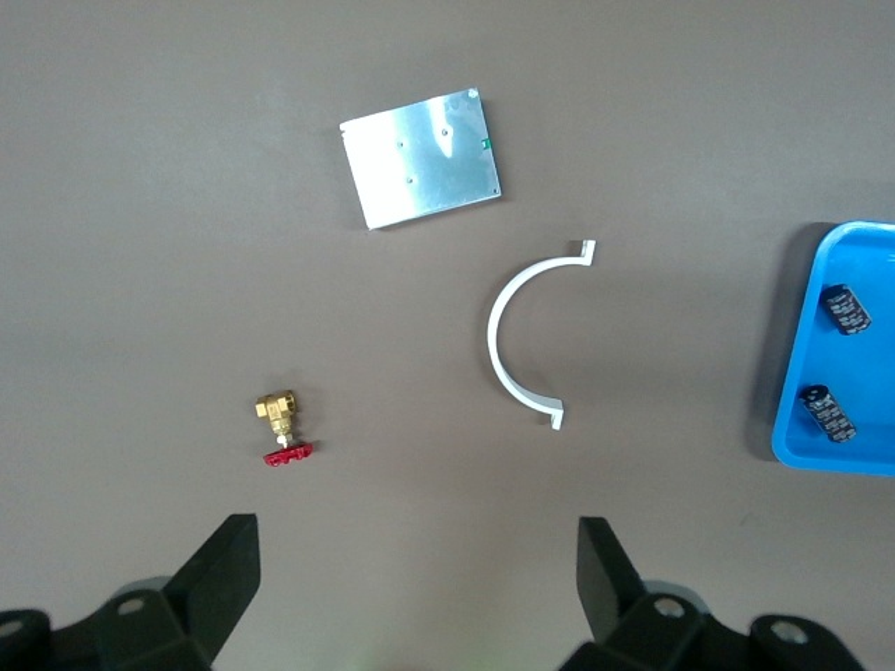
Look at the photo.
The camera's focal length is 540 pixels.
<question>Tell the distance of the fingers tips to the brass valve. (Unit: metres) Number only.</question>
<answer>0.443</answer>
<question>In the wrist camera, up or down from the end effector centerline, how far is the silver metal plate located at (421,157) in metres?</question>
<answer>0.202 up</answer>
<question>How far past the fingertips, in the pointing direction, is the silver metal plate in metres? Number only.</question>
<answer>0.355</answer>
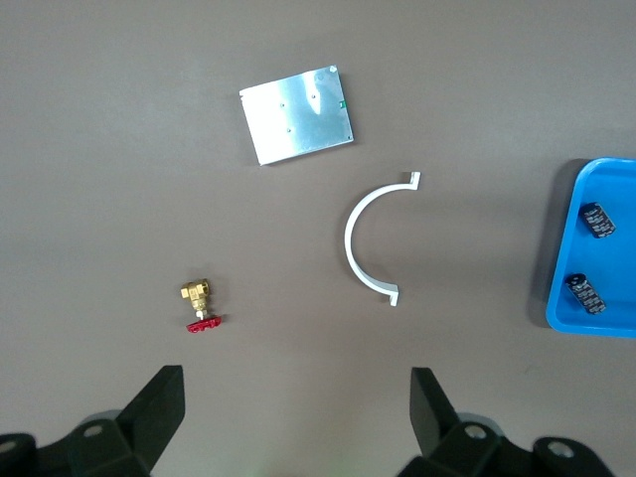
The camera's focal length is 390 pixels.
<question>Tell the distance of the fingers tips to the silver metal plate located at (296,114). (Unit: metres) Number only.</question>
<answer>0.412</answer>
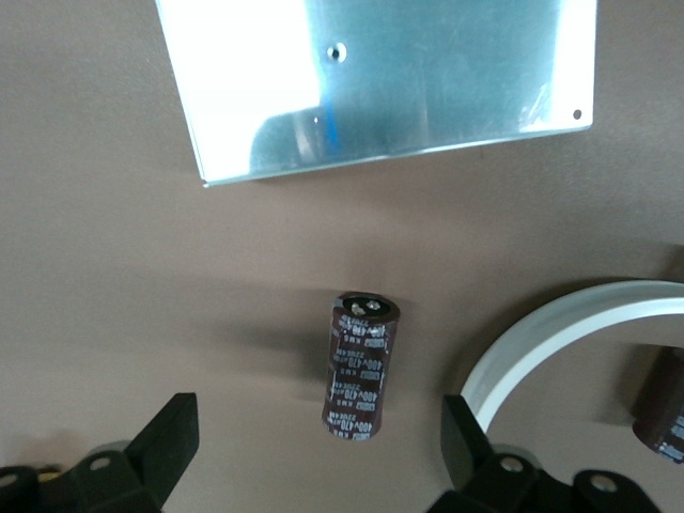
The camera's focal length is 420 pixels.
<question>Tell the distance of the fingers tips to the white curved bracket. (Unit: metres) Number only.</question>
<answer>0.115</answer>
